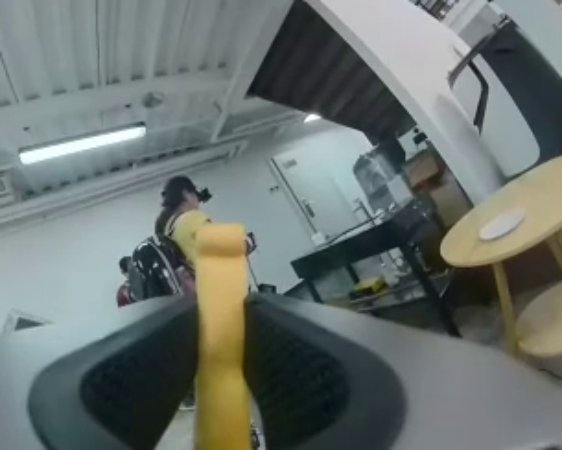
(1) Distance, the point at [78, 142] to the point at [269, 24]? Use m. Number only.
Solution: 1.84
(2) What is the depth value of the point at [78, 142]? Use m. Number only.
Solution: 1.74
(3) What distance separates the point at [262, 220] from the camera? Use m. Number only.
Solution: 3.87
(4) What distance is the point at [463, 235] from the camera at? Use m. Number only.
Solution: 0.89
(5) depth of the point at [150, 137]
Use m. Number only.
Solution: 2.79
